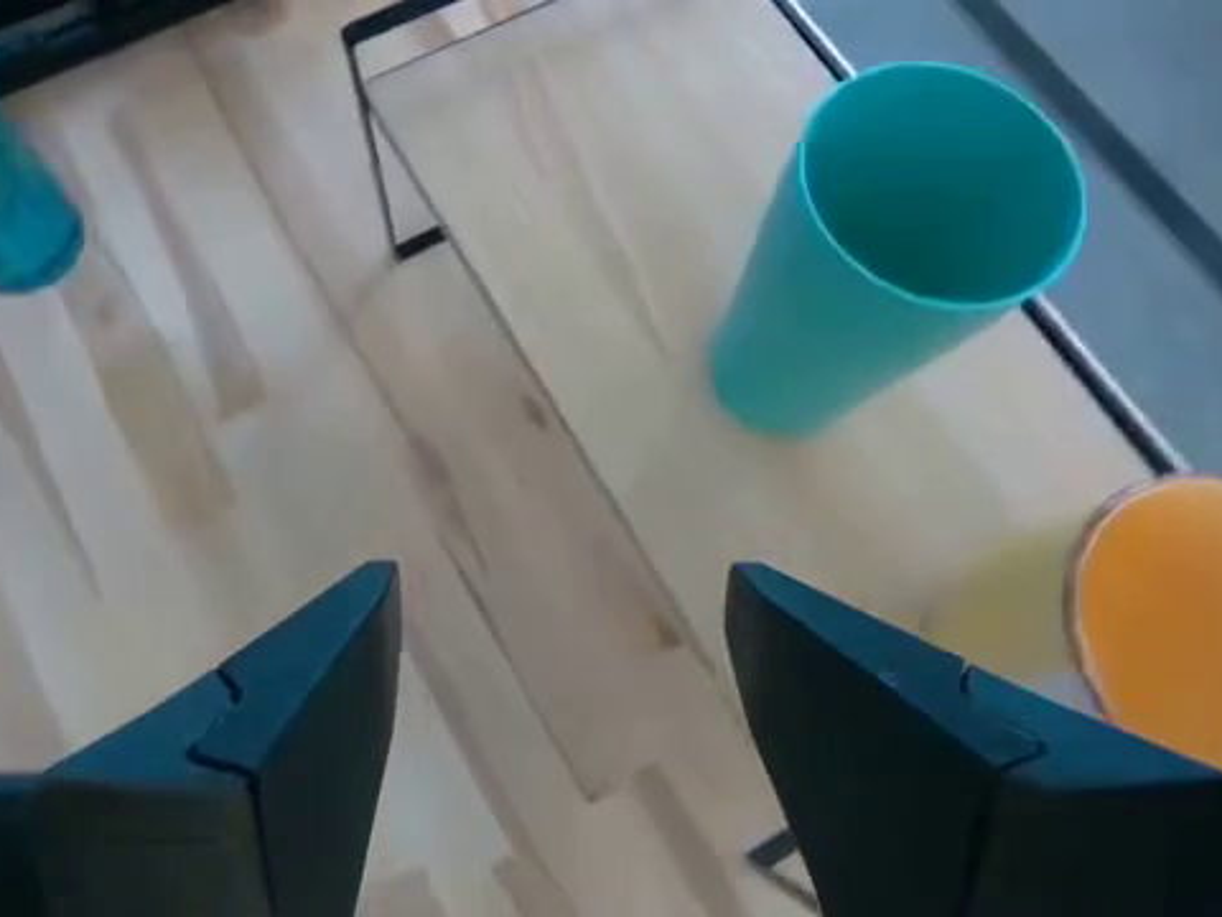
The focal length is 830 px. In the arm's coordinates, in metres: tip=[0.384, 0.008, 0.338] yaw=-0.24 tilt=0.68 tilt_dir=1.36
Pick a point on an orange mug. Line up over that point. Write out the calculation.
Orange mug: pixel (1205, 625)
Spot straight below the gripper: (543, 700)
Error right in the image ≈ 0.166 m
Error up in the image ≈ 0.010 m
Image right, in the arm's axes = (cos(yaw), sin(yaw)) = (cos(-0.24), sin(-0.24)) = (0.971, -0.238)
Image up, in the arm's axes = (-sin(yaw), cos(yaw)) = (0.238, 0.971)
Move = error right · image right + error up · image up = 0.166 · (0.971, -0.238) + 0.010 · (0.238, 0.971) = (0.164, -0.030) m
New position = tip + move = (0.384, 0.008) + (0.164, -0.030) = (0.548, -0.022) m
Distance to move = √(0.164² + (-0.030)²) = 0.167 m
Lined up already (within 0.02 m)? 0.167 ≥ 0.02, so no
